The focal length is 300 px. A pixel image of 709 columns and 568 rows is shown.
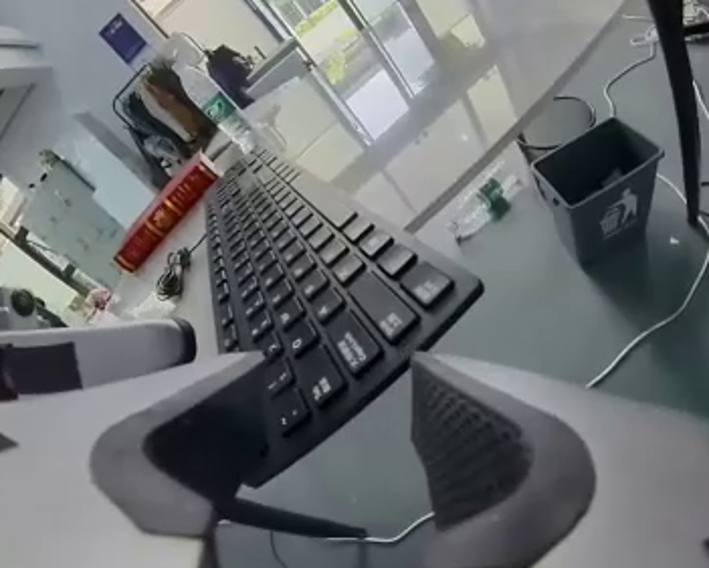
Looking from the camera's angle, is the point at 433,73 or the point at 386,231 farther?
the point at 433,73

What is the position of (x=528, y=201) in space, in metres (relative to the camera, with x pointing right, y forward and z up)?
(0.590, 0.936, 0.253)

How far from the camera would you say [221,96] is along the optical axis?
1.711 feet

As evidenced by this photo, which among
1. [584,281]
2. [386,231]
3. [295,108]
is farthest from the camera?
[584,281]

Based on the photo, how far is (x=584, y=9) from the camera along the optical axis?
16.3 centimetres

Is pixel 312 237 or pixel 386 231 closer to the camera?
pixel 386 231

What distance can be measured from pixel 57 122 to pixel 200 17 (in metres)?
1.903

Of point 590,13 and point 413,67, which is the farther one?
point 413,67

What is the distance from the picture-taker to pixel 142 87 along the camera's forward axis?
1935 millimetres

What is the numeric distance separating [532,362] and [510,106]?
721 mm

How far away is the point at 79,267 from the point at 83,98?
1.816 meters

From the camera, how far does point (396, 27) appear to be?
1.483ft

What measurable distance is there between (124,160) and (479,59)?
3.179 meters

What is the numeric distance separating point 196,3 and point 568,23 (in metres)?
3.669

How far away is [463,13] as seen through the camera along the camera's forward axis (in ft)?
1.008

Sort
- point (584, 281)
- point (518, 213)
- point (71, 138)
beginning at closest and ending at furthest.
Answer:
point (584, 281) < point (518, 213) < point (71, 138)

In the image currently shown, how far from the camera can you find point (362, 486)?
2.655ft

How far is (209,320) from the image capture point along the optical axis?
0.242 meters

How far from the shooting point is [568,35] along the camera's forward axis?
163 mm

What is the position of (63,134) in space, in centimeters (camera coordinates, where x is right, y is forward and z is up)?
(-277.4, 192.8, 125.1)

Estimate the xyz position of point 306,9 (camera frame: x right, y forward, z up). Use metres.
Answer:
(-0.500, 2.453, 2.972)

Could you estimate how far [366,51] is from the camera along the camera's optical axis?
0.466m

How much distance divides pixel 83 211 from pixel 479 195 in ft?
11.143
